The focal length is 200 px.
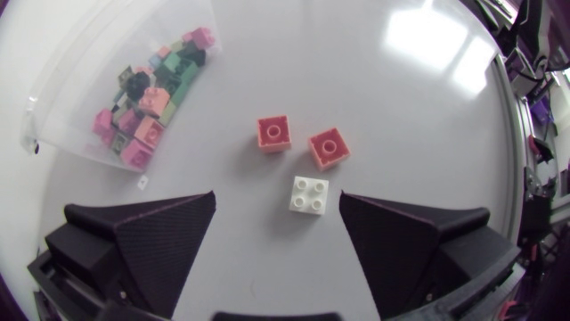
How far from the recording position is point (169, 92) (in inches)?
8.99

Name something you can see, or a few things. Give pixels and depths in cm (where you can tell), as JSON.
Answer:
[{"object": "orange bricks", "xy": [273, 134], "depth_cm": 20.7}, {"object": "container", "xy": [66, 76]}, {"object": "white brick", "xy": [310, 193], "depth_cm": 17.5}]

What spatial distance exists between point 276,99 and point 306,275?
197mm

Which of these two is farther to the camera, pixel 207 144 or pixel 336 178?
pixel 207 144

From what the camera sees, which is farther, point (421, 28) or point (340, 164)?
point (421, 28)

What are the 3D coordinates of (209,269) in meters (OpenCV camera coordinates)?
(-0.070, 0.130, 0.175)

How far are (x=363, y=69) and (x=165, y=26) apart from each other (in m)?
0.251

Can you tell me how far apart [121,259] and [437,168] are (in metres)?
0.273

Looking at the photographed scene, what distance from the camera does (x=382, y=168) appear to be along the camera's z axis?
192mm

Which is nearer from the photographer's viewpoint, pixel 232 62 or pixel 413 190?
pixel 413 190

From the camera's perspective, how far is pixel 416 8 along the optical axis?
0.981ft

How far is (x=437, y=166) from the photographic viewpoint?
0.182 m

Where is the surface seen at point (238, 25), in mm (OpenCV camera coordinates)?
(-69, -215, 313)

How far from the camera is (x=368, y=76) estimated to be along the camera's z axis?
0.778 feet

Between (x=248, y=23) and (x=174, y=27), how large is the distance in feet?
0.553

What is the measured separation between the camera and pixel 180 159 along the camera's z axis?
0.743ft

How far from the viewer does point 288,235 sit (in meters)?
0.181

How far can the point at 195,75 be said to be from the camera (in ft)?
0.859
